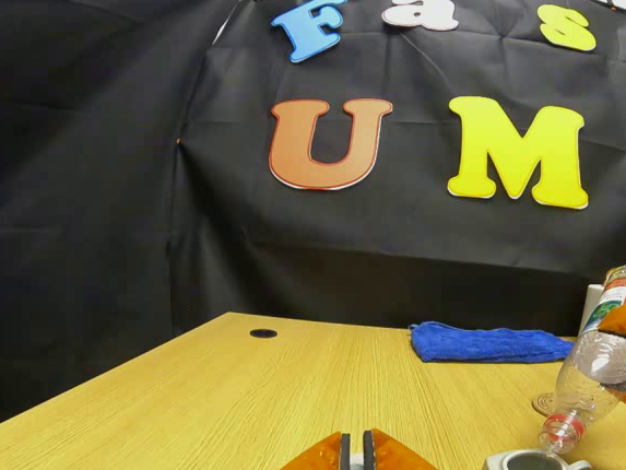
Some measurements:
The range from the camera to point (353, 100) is 32 in.
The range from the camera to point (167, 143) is 33 in.
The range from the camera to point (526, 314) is 25 in.
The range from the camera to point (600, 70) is 24 in.
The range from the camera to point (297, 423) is 11 in.
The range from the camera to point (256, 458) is 9 in.
